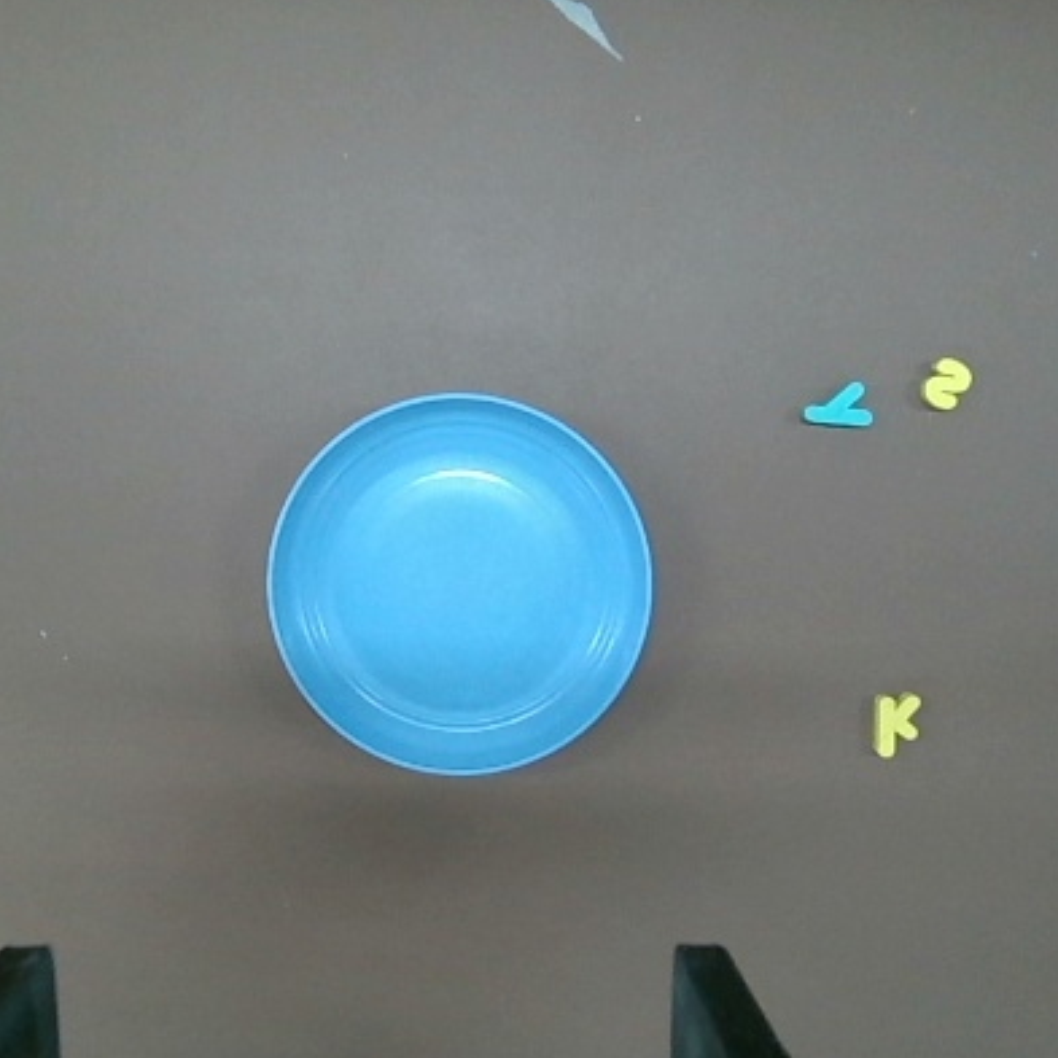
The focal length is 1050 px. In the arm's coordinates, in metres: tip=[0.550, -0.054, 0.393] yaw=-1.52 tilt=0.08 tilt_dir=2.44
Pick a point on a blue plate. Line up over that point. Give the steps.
Blue plate: pixel (459, 550)
Where the gripper would land: (456, 582)
Offset right in the image ≈ 0.001 m
Offset up in the image ≈ 0.017 m
Image right, in the arm's axes = (cos(yaw), sin(yaw)) = (cos(-1.52), sin(-1.52)) = (0.051, -0.999)
Image up, in the arm's axes = (-sin(yaw), cos(yaw)) = (0.999, 0.051)
Move = offset right × image right + offset up × image up = 0.001 × (0.051, -0.999) + 0.017 × (0.999, 0.051) = (0.017, 0.000) m
New position = tip + move = (0.550, -0.054) + (0.017, 0.000) = (0.567, -0.054) m
Length of the move = √(0.017² + 0.000²) = 0.017 m
Lined up to begin with (within 0.02 m)? 0.017 < 0.02, so yes
